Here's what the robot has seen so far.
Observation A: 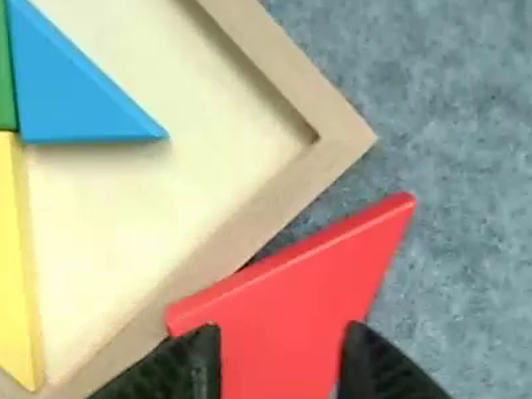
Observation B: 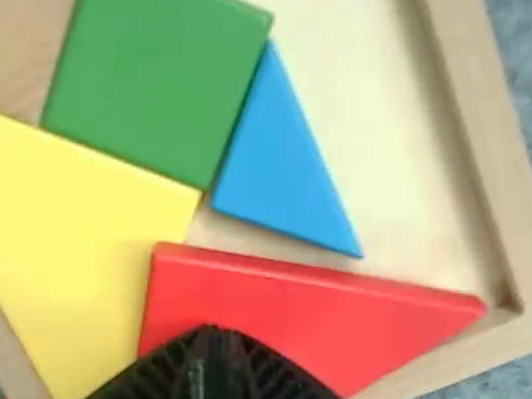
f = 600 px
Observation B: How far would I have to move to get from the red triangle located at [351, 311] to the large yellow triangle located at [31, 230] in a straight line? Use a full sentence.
As the crow flies, the red triangle located at [351, 311] to the large yellow triangle located at [31, 230] is 6.5 cm.

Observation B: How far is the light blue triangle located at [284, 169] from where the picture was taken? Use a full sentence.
Along the camera's viewing axis, the light blue triangle located at [284, 169] is 11.5 cm out.

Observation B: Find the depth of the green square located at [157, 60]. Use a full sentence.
The photo places the green square located at [157, 60] at a depth of 10.9 cm.

